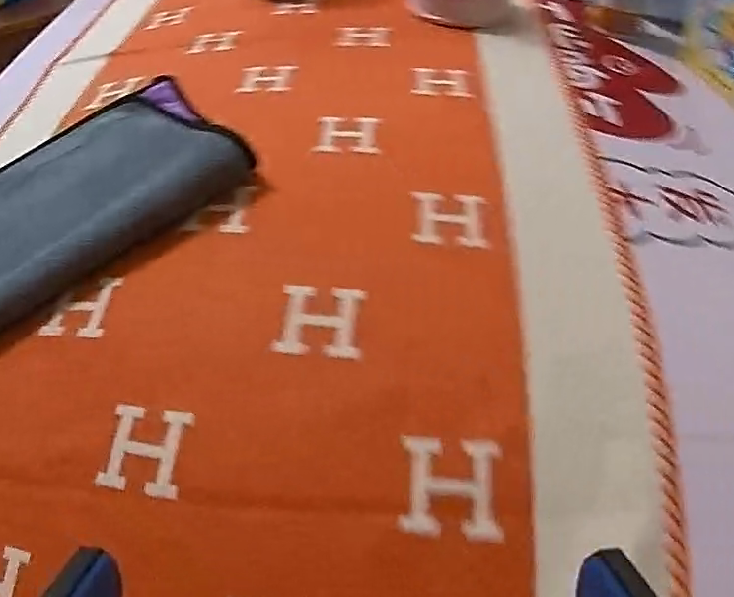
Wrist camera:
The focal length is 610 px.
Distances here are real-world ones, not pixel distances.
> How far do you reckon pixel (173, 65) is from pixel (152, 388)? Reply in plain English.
~374 mm
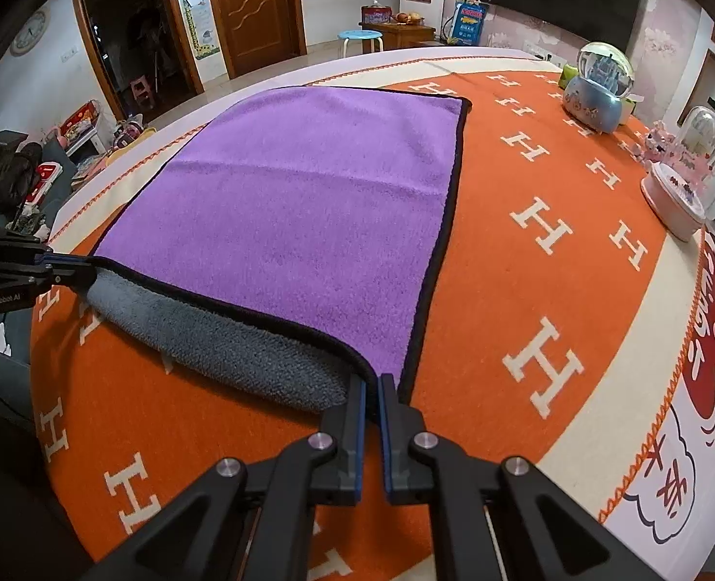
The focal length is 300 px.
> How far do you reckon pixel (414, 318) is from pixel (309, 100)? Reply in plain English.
~285 mm
